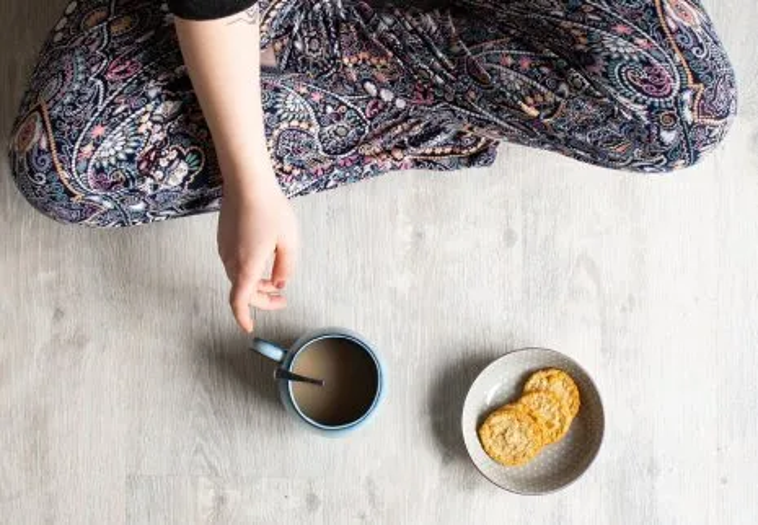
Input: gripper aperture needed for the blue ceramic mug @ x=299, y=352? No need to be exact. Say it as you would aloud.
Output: ten centimetres
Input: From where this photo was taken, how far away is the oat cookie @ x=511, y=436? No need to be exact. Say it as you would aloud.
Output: one hundred thirty-six centimetres
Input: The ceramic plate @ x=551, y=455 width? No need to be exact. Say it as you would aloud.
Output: fourteen centimetres
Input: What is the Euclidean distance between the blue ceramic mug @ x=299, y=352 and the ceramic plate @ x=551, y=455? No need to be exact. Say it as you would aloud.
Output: twenty-seven centimetres
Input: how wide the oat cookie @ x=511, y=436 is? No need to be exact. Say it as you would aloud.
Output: six centimetres
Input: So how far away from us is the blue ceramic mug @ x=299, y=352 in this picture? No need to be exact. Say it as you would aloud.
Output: one hundred thirty-three centimetres
